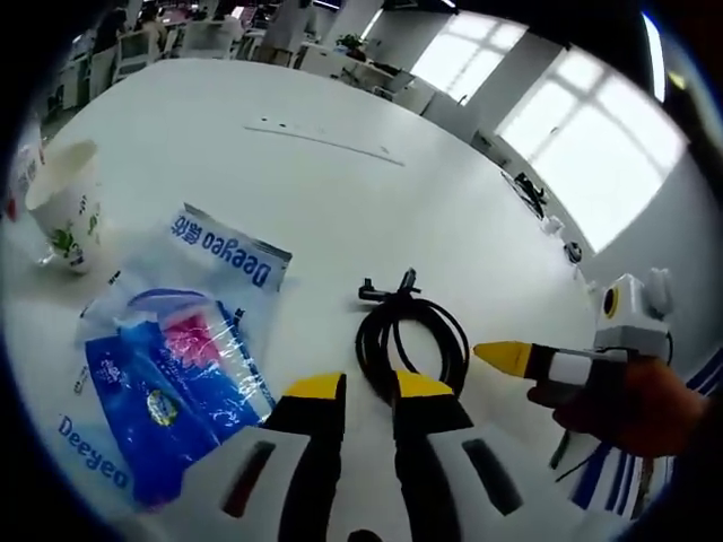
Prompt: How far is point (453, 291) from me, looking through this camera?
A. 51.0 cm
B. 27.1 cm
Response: B.

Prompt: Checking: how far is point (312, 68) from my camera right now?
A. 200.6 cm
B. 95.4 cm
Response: A.

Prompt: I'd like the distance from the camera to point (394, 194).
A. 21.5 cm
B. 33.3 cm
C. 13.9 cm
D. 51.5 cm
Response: B.

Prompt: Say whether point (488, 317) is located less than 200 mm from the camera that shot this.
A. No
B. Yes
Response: A.

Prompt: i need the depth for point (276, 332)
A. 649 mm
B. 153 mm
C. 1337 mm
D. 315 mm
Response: B.

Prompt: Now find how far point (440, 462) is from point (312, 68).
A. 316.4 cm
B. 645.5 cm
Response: A.

